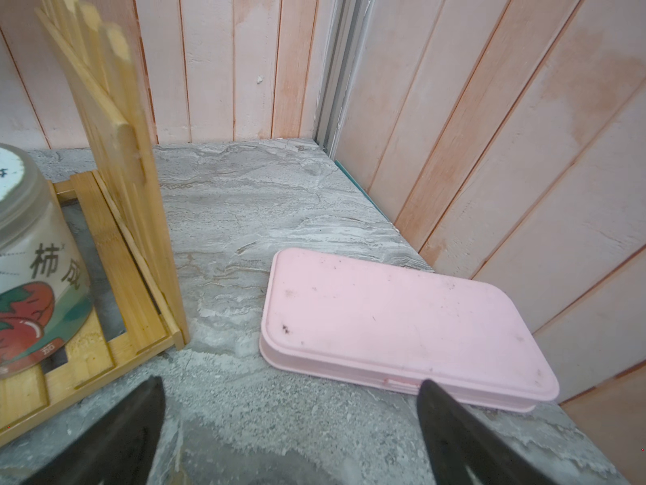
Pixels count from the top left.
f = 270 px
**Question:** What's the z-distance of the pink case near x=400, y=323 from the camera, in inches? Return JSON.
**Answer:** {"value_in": 8.3}

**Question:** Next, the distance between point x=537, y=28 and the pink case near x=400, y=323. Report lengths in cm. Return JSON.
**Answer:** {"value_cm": 26.0}

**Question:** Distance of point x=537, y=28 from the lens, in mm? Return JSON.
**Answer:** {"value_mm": 253}

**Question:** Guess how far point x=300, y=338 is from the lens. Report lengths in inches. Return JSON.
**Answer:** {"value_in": 7.1}

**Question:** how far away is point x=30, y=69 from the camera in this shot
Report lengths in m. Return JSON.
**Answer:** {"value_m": 0.274}

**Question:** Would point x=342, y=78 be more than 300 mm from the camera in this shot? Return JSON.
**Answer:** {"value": true}

